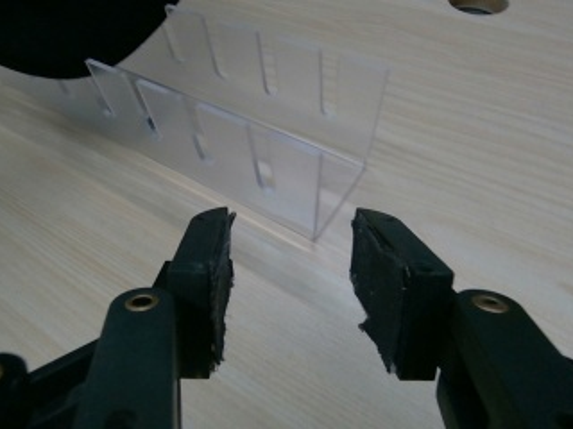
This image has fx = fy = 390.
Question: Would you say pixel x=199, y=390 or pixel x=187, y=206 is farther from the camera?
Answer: pixel x=187, y=206

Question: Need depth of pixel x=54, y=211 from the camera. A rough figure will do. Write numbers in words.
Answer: twenty-three centimetres

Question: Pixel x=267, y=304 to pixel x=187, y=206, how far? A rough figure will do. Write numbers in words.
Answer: eight centimetres

